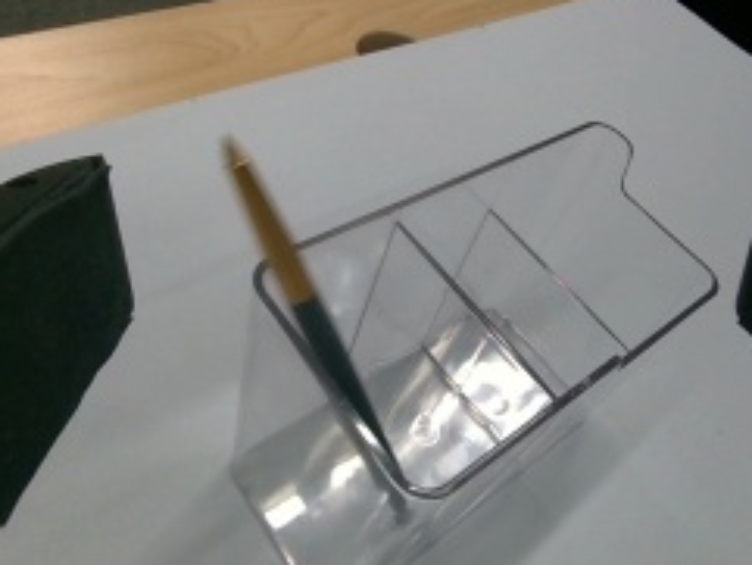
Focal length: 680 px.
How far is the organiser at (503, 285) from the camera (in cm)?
21.2
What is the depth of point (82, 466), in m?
0.206
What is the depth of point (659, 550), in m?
0.234
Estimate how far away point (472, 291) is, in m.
0.218
